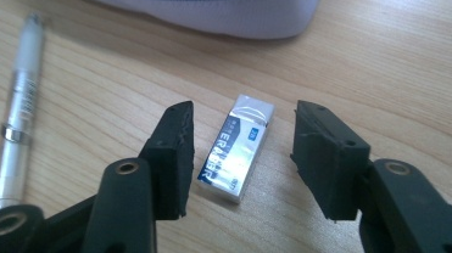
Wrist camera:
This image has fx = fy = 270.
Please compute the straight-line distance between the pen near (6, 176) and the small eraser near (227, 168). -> 9.0cm
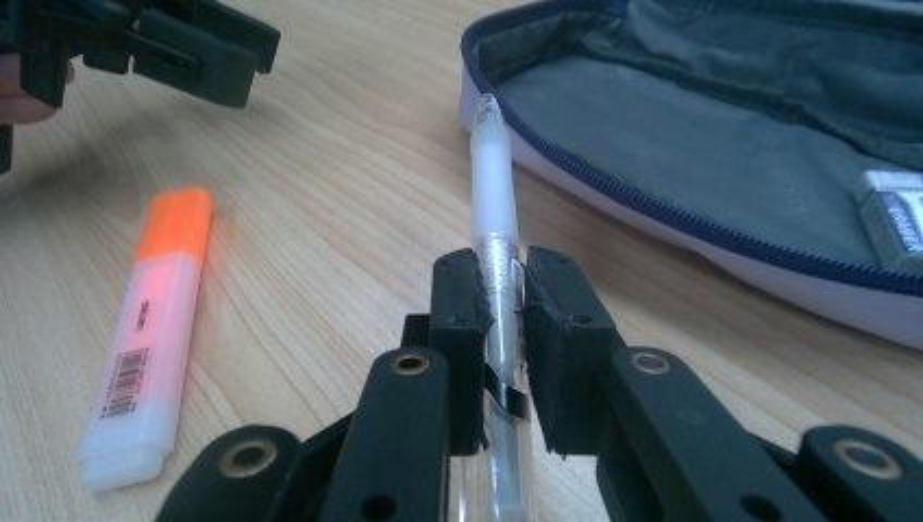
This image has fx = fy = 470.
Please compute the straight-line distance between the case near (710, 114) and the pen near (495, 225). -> 17.1cm
